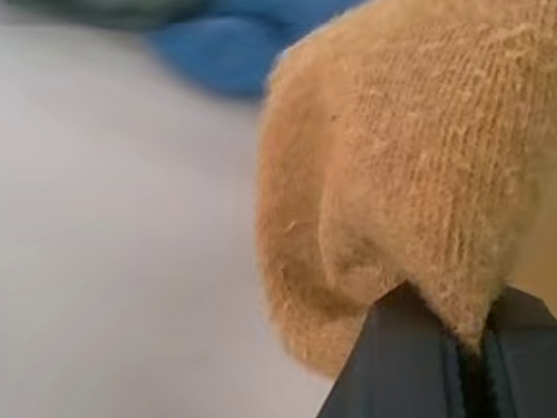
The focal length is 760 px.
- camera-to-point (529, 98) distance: 7.4 centimetres
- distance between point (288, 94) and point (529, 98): 5.2 centimetres
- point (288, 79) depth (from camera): 12.1 centimetres
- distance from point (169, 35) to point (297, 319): 15.9 centimetres
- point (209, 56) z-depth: 24.9 centimetres
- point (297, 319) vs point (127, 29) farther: Point (127, 29)
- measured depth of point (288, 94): 12.0 centimetres
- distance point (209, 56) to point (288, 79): 13.3 centimetres
